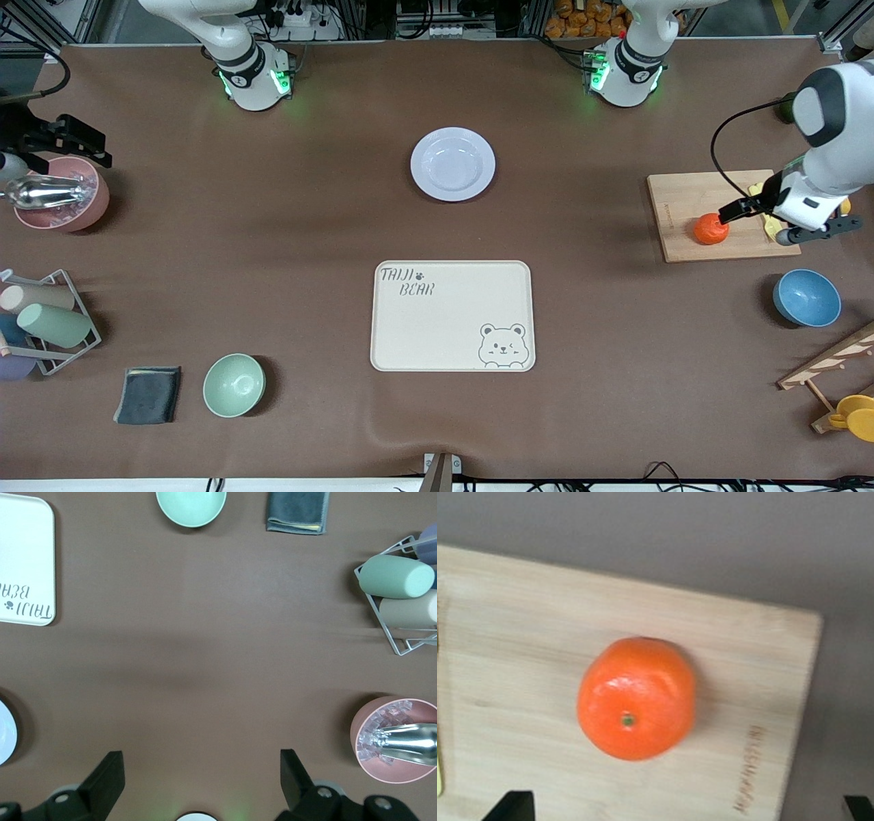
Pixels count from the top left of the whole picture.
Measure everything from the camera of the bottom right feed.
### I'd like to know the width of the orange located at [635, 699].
The width across the orange located at [635, 699] works out to 2.8 inches.

